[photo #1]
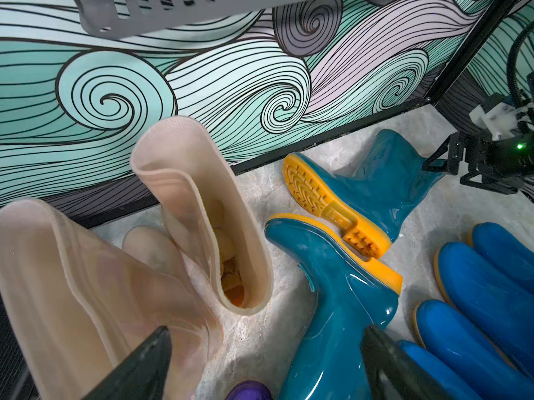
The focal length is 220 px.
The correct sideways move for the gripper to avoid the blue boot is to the left.
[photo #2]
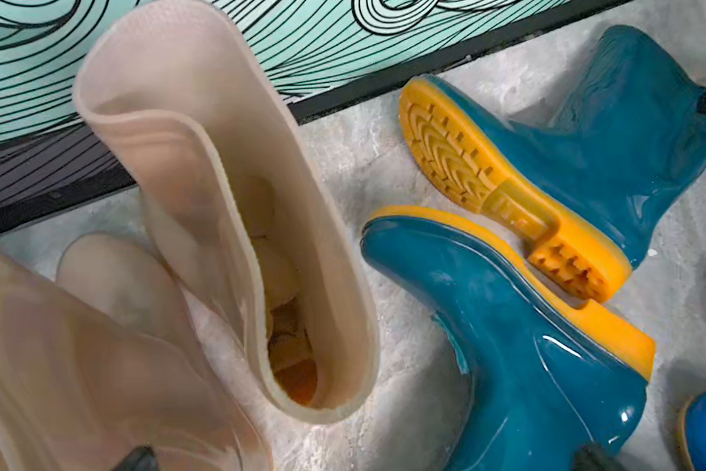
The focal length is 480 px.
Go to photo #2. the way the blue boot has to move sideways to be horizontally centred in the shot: left.
